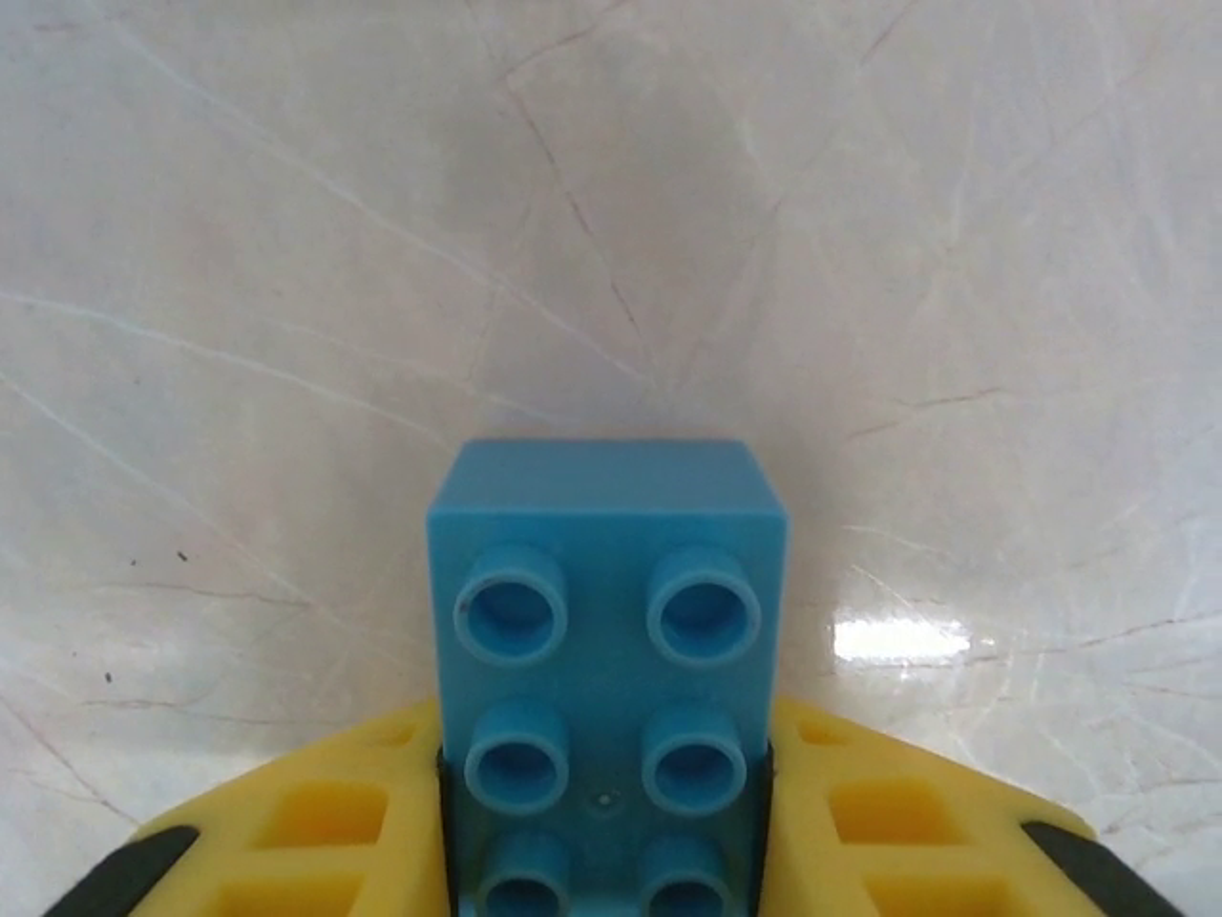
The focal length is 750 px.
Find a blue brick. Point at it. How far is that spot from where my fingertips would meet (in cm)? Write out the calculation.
Where the fingertips would meet: pixel (606, 744), depth ~ 9.3 cm
Blue brick: pixel (608, 574), depth ~ 6.7 cm
Ahead = object depth - fingertip depth = 6.7 - 9.3 = -2.6 cm
Right of the fingertips ~ 0.0 cm
Down from the fingertips ~ -2.5 cm
Distance = sqrt(ahead**2 + right**2 + down**2) = sqrt((-2.6)**2 + 0.0**2 + (-2.5)**2) = 3.6 cm
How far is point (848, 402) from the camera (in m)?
0.082
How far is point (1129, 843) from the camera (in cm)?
10.3
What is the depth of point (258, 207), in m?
0.074
